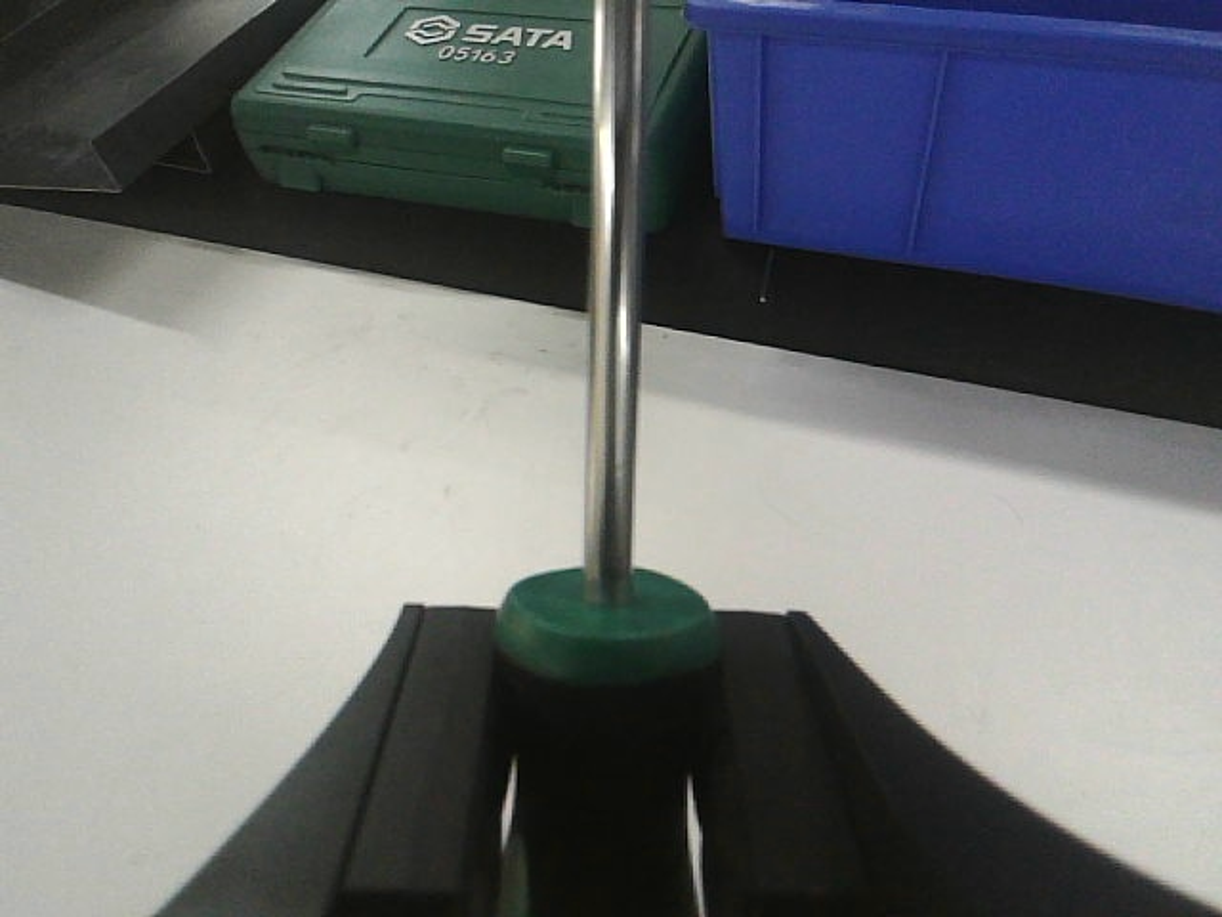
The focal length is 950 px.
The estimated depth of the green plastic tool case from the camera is 27 inches.
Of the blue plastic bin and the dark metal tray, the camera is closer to the blue plastic bin.
